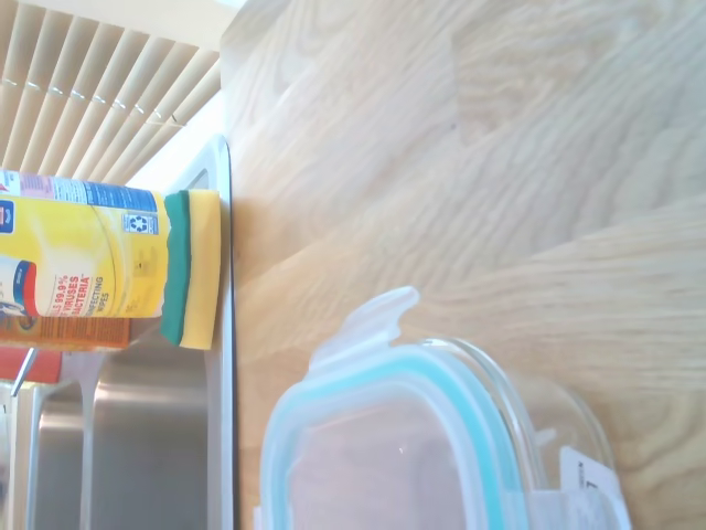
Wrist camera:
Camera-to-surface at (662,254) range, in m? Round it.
That's 0.19 m.
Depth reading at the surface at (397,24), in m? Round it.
It's roughly 0.30 m from the lens.
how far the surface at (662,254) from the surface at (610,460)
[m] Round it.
Looks like 0.06 m.
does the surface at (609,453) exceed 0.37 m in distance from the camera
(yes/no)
no
